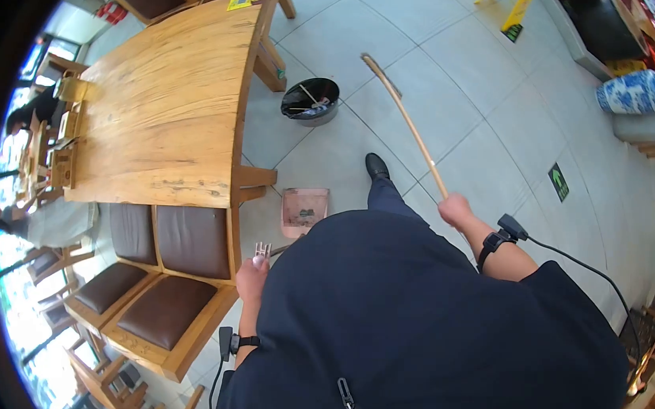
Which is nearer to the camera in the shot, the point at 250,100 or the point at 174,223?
the point at 174,223

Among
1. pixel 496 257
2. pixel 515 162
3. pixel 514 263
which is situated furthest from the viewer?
pixel 515 162

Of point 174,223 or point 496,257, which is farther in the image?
point 174,223

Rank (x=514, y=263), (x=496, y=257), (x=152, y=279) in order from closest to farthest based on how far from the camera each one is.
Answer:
(x=514, y=263)
(x=496, y=257)
(x=152, y=279)

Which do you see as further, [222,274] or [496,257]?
[222,274]

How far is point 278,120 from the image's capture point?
128.6 cm

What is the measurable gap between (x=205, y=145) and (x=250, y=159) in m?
0.79

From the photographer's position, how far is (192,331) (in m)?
0.64

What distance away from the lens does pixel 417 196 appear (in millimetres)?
1221

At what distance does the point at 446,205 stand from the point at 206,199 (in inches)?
23.92

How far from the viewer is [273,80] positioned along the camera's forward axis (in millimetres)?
1113

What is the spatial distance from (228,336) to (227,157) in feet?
1.37

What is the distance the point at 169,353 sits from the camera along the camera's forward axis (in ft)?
1.69

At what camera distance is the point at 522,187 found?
1240mm

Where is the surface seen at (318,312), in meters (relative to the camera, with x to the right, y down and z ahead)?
(-0.010, 0.101, 0.212)

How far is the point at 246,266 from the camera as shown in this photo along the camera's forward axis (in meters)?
0.55

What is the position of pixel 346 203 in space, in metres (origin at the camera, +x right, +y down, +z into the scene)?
(0.103, -0.003, 1.332)

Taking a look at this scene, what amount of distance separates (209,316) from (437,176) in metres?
0.88

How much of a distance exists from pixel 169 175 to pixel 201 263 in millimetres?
472

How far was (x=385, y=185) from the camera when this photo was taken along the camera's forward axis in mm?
1148

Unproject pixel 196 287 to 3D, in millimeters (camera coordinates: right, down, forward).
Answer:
(-570, 336, 886)

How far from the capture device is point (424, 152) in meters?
0.68

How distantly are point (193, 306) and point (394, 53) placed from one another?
1.59m
